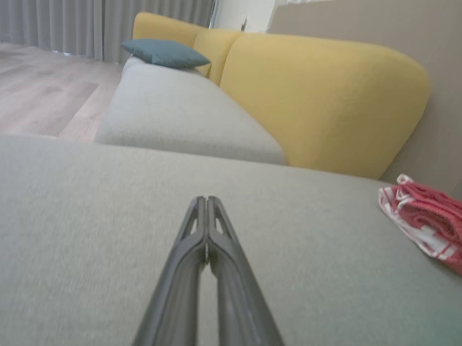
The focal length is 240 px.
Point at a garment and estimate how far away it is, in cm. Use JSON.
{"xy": [446, 226], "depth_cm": 32.6}
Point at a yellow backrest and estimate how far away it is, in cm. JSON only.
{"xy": [320, 95], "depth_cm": 68.0}
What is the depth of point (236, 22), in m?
2.316
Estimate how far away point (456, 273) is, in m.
0.326
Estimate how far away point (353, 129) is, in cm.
64.2
